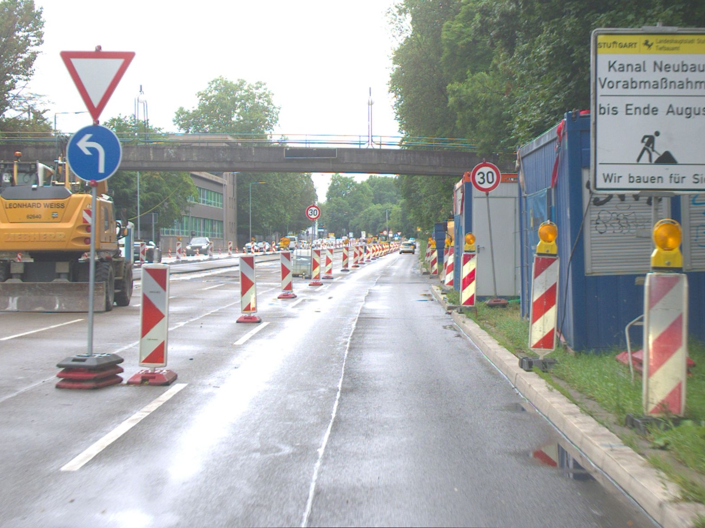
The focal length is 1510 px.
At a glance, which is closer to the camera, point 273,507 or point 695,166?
point 273,507

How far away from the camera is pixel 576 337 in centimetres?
1794

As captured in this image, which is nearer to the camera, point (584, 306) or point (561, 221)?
point (584, 306)

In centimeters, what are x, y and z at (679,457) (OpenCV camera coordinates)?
(210, 124, 970)

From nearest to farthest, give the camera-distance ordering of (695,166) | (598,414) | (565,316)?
1. (598,414)
2. (695,166)
3. (565,316)

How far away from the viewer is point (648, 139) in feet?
48.2

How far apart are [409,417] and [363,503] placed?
438 centimetres

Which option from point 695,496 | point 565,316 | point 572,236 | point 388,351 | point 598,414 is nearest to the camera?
point 695,496

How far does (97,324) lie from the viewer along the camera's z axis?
25.7 m

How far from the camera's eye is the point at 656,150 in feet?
48.2

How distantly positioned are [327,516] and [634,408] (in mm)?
3991

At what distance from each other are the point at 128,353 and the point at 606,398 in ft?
27.1

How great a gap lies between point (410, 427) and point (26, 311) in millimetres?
18656

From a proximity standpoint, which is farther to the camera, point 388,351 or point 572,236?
point 388,351

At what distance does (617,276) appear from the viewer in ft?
56.3

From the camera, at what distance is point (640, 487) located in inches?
353

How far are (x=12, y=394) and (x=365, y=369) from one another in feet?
15.7

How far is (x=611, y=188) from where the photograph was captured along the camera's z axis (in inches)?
579

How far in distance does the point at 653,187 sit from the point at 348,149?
183ft

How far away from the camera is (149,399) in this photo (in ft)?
47.5

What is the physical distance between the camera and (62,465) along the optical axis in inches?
399

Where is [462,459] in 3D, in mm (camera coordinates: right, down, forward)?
(787, 1392, 10812)

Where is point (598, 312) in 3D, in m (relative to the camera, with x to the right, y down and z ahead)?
(2.79, 0.55, 17.13)
